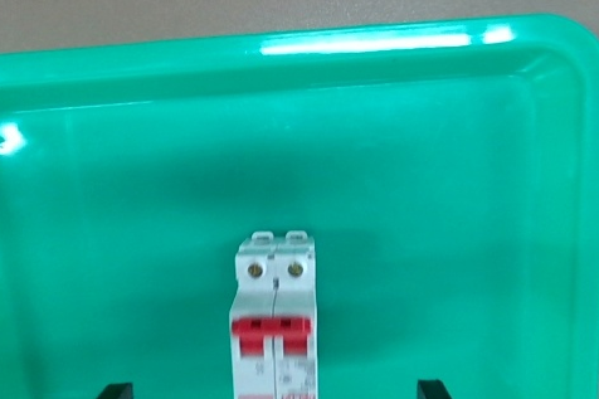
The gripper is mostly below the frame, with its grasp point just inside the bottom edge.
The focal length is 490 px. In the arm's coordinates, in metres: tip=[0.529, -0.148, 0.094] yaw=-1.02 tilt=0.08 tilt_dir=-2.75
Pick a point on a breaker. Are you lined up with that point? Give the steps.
Breaker: pixel (272, 315)
Spot straight below the gripper: (281, 338)
Gap right in the picture ≈ -0.004 m
Gap up in the picture ≈ 0.011 m
Picture right, in the arm's axes = (cos(yaw), sin(yaw)) = (cos(-1.02), sin(-1.02)) = (0.523, -0.852)
Picture up, in the arm's axes = (-sin(yaw), cos(yaw)) = (0.852, 0.523)
Move = gap right × picture right + gap up × picture up = -0.004 × (0.523, -0.852) + 0.011 × (0.852, 0.523) = (0.007, 0.009) m
Target = tip + move = (0.529, -0.148) + (0.007, 0.009) = (0.536, -0.139) m
Length of the move = √(0.007² + 0.009²) = 0.011 m
Lined up (within 0.02 m)? 0.011 < 0.02, so yes
